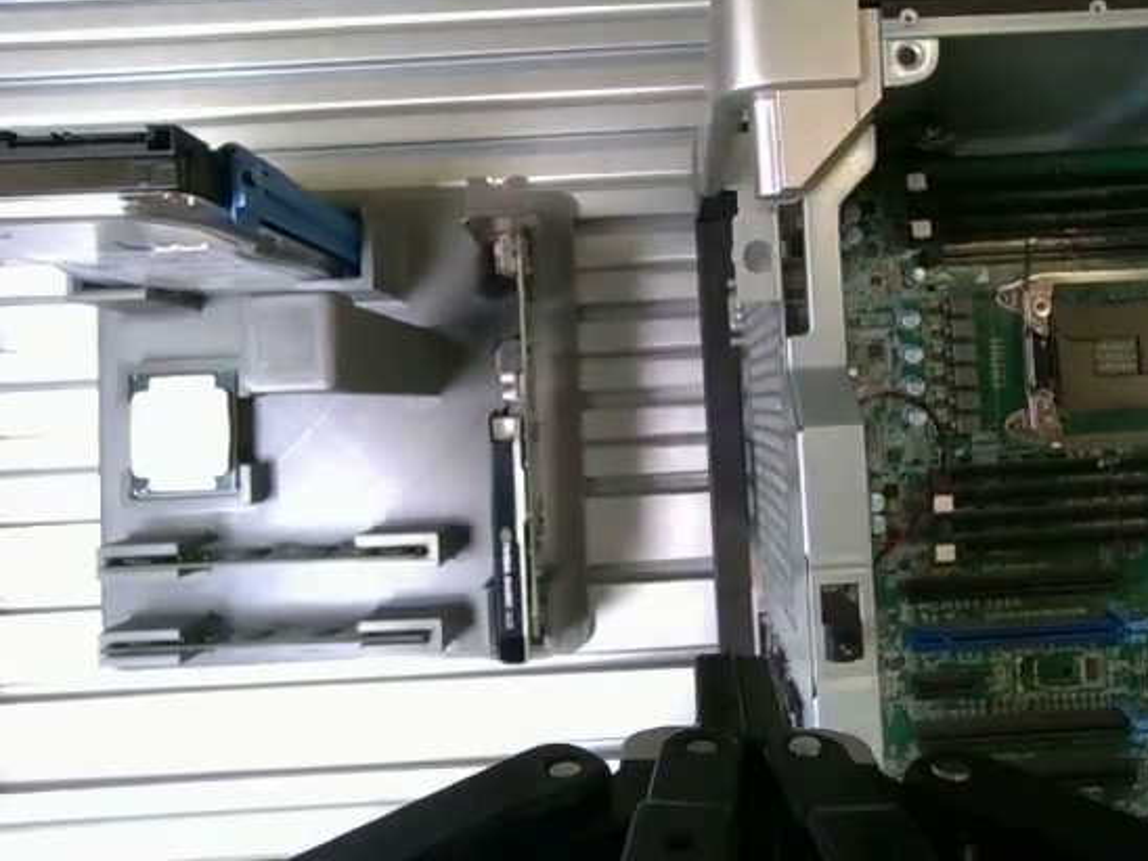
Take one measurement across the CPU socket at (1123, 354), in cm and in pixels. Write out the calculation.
Physical span ≈ 7.5 cm
Edge pixels: (1118, 273), (1129, 443)
Apparent span = √((1129 − 1118)² + (443 − 273)²) = 170 px
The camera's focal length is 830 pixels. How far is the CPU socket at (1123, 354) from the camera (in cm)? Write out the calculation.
Distance from the camera = focal length × physical span ÷ apparent span = 830 × 7.5 ÷ 170 = 36.6 cm
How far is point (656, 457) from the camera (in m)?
0.379
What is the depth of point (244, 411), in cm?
36.8
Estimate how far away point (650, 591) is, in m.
0.376
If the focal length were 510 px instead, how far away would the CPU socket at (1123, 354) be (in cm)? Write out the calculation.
Distance from the camera = focal length × physical span ÷ apparent span = 510 × 7.5 ÷ 170 = 22.5 cm
